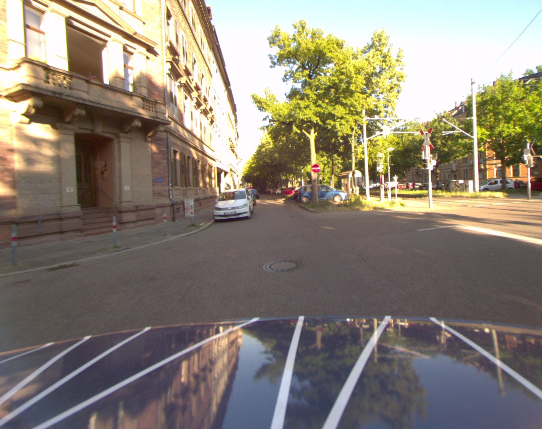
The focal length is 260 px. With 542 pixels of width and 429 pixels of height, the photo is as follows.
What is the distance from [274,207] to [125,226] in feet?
39.3

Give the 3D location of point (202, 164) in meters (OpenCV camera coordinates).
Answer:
(-5.24, -4.02, 20.77)

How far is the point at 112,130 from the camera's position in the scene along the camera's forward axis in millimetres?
10957

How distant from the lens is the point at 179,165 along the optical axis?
1533cm

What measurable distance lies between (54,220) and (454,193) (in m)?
27.9

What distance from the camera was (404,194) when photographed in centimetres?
2957

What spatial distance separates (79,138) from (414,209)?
1676 centimetres

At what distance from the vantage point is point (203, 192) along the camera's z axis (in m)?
21.5

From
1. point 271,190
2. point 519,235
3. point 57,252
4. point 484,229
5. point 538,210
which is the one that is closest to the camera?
point 519,235

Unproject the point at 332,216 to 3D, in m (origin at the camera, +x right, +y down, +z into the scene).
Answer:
(3.27, 0.08, 13.06)

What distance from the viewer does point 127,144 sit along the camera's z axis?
37.6 ft

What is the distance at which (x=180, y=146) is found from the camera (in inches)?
611

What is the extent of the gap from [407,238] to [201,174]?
16847mm

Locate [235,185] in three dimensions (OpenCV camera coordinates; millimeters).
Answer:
(-6102, -5386, 48117)

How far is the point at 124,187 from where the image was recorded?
11.4 meters

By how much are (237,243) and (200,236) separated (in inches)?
124

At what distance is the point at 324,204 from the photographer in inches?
662

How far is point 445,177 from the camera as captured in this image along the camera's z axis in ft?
192

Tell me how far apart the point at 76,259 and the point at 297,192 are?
1940 cm

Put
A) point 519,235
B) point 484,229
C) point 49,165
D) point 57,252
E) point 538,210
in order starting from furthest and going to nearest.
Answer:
point 538,210 > point 49,165 > point 57,252 > point 484,229 > point 519,235

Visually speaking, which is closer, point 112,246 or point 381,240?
point 381,240

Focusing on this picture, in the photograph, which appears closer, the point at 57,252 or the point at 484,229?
the point at 484,229

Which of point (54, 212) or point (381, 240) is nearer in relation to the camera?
point (381, 240)
